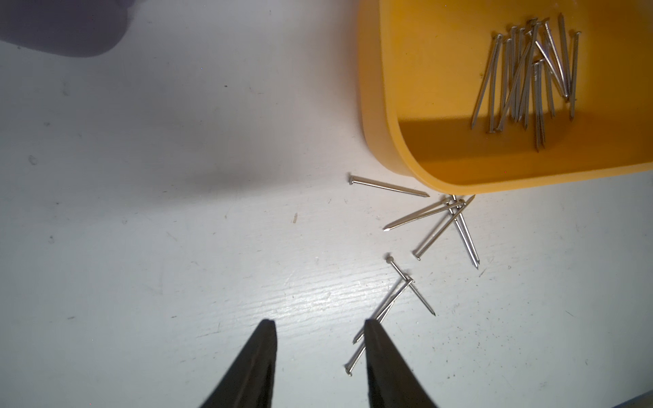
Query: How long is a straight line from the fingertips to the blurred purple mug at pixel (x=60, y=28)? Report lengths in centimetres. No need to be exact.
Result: 17 centimetres
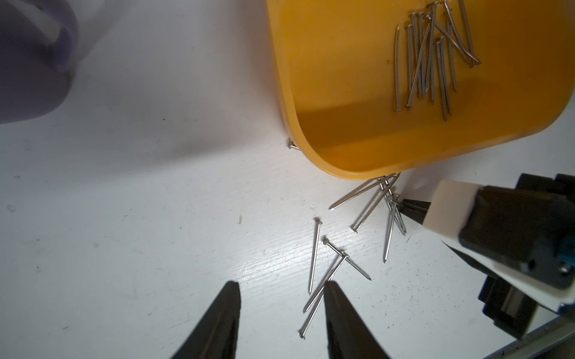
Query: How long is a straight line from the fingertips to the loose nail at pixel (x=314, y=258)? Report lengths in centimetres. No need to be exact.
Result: 12 centimetres
